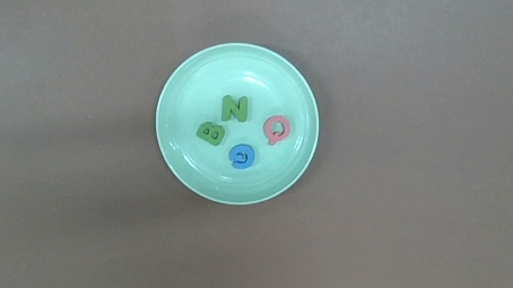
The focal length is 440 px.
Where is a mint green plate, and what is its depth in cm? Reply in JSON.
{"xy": [206, 156], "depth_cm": 55.9}
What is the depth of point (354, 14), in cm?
52.6
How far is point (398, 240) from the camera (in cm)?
58.8
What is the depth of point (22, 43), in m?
0.535
